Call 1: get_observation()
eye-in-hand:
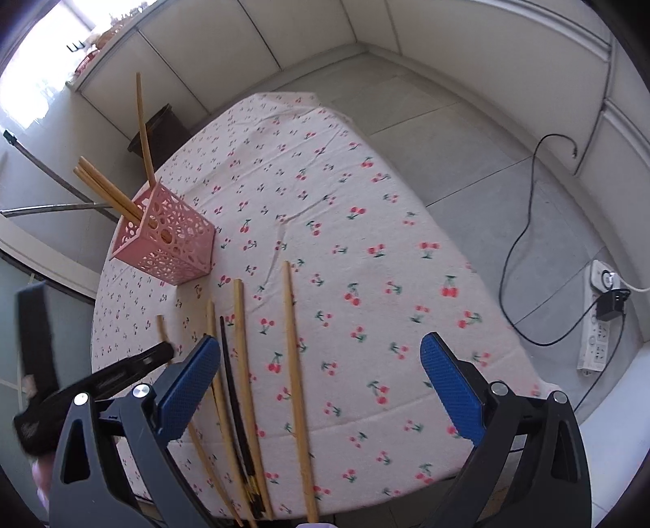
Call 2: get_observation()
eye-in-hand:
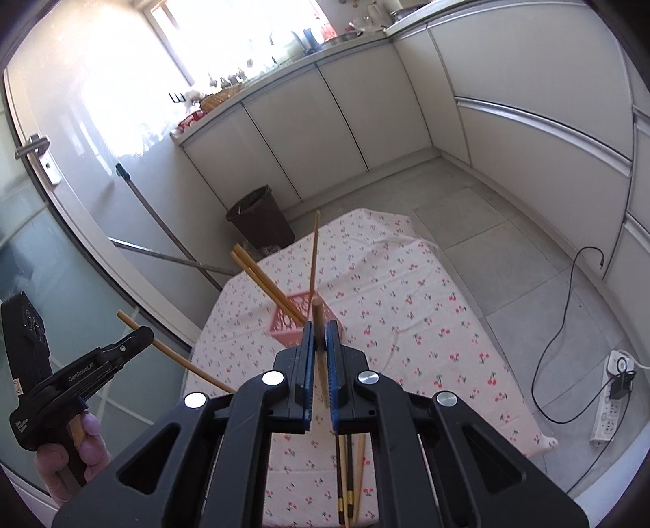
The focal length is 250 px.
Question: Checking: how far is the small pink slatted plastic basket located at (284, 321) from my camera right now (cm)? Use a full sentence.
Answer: The small pink slatted plastic basket located at (284, 321) has a depth from the camera of 38.8 centimeters.

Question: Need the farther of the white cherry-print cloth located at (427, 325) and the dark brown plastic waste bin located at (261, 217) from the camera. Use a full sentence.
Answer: Of the two, the white cherry-print cloth located at (427, 325) and the dark brown plastic waste bin located at (261, 217), the farther is the dark brown plastic waste bin.

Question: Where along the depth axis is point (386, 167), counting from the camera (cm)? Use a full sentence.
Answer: Point (386, 167) sits 124.7 centimeters from the camera.

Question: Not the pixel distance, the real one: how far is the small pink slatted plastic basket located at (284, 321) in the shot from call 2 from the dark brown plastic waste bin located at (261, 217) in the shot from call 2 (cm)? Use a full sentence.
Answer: The straight-line distance between the small pink slatted plastic basket located at (284, 321) in the shot from call 2 and the dark brown plastic waste bin located at (261, 217) in the shot from call 2 is 78.7 centimeters.

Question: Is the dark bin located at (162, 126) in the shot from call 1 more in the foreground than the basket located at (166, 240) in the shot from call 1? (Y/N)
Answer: N

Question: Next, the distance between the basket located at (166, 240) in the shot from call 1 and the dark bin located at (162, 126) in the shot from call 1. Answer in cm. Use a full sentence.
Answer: As the crow flies, the basket located at (166, 240) in the shot from call 1 to the dark bin located at (162, 126) in the shot from call 1 is 83.8 centimeters.

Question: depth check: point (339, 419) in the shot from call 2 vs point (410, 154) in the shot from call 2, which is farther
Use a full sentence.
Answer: Ranking point (339, 419) in the shot from call 2 and point (410, 154) in the shot from call 2 by depth, the farther comes out as point (410, 154) in the shot from call 2.

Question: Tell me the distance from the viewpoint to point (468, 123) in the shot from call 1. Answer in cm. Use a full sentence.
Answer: Point (468, 123) in the shot from call 1 sits 52.3 centimeters from the camera.

